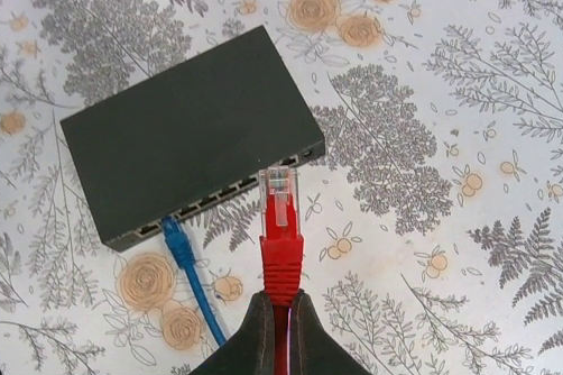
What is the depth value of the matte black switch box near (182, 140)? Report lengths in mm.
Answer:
Close to 291 millimetres.
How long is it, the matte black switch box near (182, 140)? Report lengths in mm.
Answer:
Looks like 156 millimetres.
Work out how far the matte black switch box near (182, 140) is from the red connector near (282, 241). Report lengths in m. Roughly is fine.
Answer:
Around 0.18 metres.
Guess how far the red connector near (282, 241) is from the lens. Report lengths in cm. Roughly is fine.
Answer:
13 centimetres, roughly.
